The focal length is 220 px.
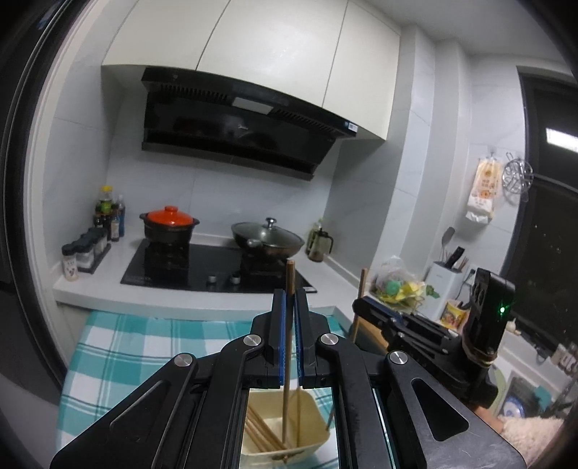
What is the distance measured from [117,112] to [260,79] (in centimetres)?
71.4

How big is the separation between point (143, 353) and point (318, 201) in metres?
1.174

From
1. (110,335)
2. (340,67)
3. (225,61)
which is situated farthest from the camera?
(340,67)

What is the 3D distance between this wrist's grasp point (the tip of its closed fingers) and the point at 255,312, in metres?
0.599

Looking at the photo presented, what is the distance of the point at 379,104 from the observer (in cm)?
84.6

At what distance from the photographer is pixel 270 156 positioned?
1.026m

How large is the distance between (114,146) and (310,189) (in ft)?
3.668

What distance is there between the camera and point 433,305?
82.1 centimetres

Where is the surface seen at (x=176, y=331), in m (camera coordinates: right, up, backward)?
(-0.319, -0.266, -0.544)

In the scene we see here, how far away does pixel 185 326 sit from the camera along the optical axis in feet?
1.893

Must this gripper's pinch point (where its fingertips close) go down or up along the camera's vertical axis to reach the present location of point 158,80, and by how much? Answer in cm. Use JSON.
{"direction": "up", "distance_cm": 56.5}

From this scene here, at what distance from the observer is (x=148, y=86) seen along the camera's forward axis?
0.547 meters

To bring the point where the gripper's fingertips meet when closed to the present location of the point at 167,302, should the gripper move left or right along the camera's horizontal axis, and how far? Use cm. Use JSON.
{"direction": "left", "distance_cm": 35.9}

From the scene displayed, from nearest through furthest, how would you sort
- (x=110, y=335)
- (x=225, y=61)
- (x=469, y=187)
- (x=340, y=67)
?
(x=110, y=335), (x=225, y=61), (x=340, y=67), (x=469, y=187)

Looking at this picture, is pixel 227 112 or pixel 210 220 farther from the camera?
pixel 210 220

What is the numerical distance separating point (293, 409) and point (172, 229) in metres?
0.681

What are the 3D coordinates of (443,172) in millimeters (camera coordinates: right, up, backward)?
(728, 312, -823)

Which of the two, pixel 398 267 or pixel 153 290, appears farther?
pixel 398 267

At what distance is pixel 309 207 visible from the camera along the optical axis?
1.316 meters

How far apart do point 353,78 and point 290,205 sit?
0.768 metres

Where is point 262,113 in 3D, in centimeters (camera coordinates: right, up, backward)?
(-10.4, 53.0, -83.2)

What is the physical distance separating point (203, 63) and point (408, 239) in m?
1.160

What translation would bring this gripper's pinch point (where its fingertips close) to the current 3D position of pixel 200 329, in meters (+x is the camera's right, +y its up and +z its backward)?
(-0.256, -0.233, -0.456)

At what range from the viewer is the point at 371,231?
0.998 m

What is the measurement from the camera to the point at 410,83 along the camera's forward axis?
0.760 meters

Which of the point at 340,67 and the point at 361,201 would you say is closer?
the point at 340,67

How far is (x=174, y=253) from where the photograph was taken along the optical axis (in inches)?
31.42
